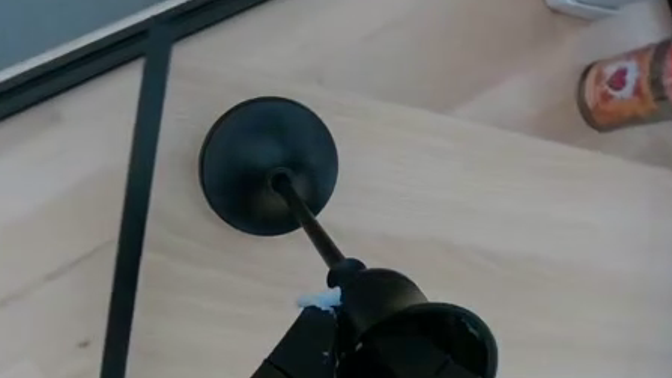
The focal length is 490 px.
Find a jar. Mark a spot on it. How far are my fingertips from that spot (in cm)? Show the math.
Where the fingertips would meet: at (334, 316), depth: about 11.0 cm
Jar: at (647, 79), depth: about 43.9 cm
Ahead = object depth - fingertip depth = 43.9 - 11.0 = 32.9 cm
Right of the fingertips: about 31.6 cm
Down from the fingertips: about -15.8 cm
Straight-line distance = sqrt(ahead^2 + right^2 + down^2) = sqrt(32.9^2 + 31.6^2 + (-15.8)^2) = 48.3 cm
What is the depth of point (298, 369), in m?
0.071
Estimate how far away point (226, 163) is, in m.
0.244
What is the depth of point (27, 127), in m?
0.359
